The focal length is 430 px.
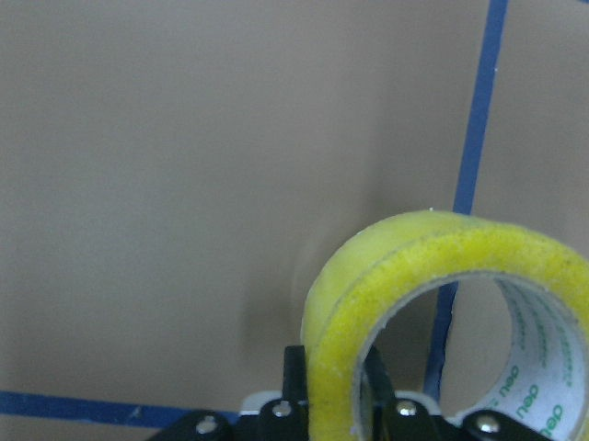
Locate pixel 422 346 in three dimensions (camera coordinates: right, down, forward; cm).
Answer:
(6.2, 6.2, 21.2)

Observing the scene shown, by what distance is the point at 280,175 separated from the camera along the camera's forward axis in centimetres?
19.9

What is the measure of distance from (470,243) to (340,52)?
113mm

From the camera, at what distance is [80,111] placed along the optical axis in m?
0.185

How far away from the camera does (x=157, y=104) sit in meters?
0.190

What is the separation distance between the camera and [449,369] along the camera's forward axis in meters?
0.215

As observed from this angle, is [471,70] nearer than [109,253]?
No

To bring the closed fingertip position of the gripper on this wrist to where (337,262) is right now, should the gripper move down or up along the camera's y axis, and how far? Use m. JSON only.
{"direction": "up", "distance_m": 0.040}

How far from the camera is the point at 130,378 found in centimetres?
19.1

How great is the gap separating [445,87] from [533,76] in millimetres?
49

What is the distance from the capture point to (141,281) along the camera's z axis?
19.1 cm

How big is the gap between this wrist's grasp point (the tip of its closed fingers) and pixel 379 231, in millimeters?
64

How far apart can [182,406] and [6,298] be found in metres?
0.090

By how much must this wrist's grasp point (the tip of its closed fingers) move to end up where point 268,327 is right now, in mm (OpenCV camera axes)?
(-26, -8, 40)

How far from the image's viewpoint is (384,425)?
0.351 ft

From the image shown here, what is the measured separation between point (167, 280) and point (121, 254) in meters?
0.023

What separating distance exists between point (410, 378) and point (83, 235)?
16.8 cm

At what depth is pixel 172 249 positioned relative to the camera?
192 millimetres

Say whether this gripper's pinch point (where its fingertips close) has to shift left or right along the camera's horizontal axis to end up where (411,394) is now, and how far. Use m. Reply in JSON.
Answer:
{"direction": "right", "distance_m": 0.041}

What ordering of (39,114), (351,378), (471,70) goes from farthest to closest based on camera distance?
(471,70) → (39,114) → (351,378)

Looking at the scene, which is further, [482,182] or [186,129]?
[482,182]

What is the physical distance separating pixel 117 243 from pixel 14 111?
0.070 metres

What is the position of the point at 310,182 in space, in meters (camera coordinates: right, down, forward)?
(0.006, -0.019, 0.201)

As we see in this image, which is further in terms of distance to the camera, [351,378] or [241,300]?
[241,300]

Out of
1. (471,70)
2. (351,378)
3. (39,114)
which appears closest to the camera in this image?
(351,378)

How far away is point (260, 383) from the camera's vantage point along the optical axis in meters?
0.200

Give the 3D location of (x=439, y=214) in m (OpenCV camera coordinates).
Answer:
(0.066, -0.004, 0.198)
